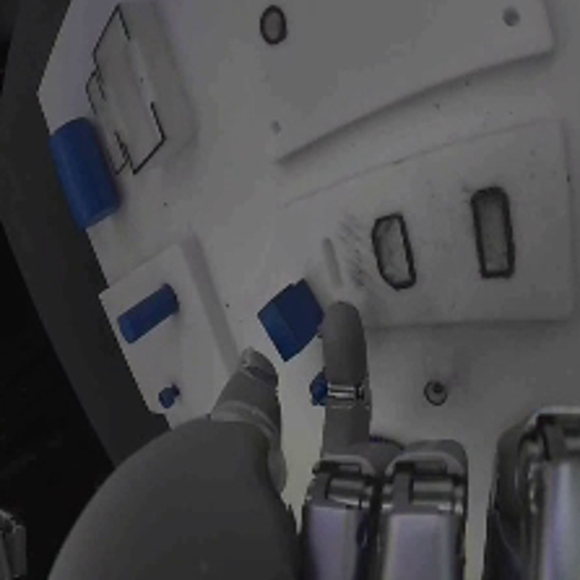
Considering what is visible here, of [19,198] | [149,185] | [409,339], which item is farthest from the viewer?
[19,198]

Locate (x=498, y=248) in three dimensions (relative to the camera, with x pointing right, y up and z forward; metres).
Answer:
(0.067, 0.014, 0.107)

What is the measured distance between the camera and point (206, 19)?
0.15 meters

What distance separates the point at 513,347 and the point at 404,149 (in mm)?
70

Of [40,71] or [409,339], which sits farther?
[40,71]

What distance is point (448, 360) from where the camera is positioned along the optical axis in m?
0.14

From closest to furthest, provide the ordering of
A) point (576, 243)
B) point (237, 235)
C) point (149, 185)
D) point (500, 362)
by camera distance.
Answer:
1. point (576, 243)
2. point (500, 362)
3. point (237, 235)
4. point (149, 185)

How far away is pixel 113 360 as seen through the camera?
38.4 cm

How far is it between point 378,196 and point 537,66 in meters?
0.07

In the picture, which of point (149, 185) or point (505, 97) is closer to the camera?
point (505, 97)

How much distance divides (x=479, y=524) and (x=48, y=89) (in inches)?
15.78

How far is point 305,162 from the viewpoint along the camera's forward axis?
15.2 centimetres

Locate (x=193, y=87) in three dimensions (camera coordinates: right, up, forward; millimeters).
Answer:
(-47, 85, 173)

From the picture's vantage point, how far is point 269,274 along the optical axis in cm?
18.7

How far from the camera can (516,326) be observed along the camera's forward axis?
117mm

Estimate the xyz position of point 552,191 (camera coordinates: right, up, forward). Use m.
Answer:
(0.077, 0.028, 0.091)

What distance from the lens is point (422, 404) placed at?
15.4 centimetres

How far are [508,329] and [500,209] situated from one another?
0.126ft

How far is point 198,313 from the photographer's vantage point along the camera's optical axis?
215mm

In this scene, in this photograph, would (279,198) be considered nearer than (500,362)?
No

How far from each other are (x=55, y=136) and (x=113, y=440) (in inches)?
17.47

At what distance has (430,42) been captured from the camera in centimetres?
10.0

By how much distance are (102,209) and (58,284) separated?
248 mm
